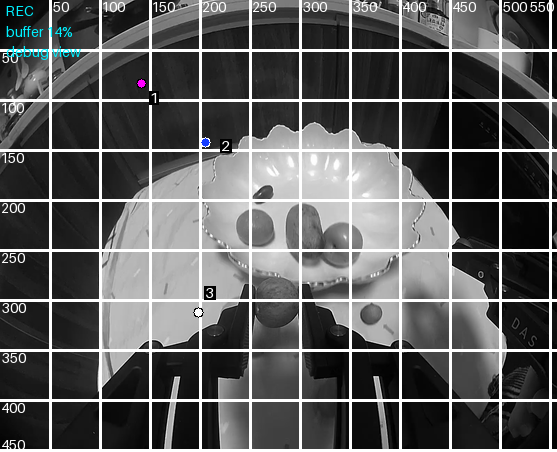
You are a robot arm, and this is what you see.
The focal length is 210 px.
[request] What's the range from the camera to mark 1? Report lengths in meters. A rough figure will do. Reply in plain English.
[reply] About 0.31 m.
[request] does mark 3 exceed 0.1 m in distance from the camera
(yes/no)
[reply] Yes
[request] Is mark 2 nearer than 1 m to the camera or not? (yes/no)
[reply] Yes
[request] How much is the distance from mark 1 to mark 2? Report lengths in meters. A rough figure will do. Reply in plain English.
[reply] About 0.24 m, straight-line.
